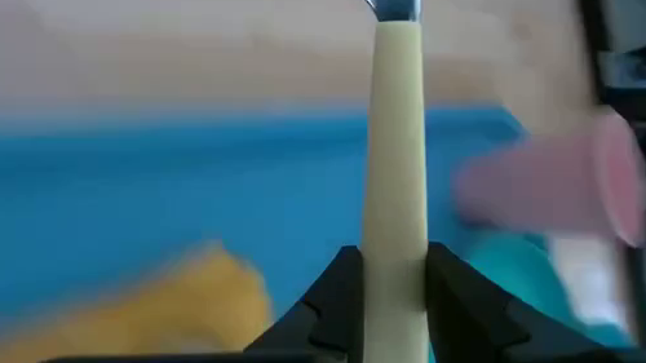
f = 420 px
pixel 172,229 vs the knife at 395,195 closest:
The knife at 395,195
